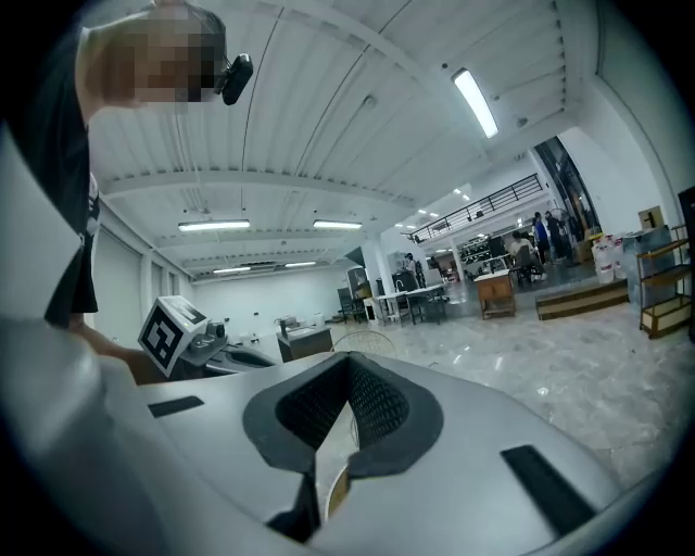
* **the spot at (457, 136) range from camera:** 176 cm
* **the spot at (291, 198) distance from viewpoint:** 269 cm
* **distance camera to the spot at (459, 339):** 212 cm
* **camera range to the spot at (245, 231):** 341 cm
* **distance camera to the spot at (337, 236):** 464 cm
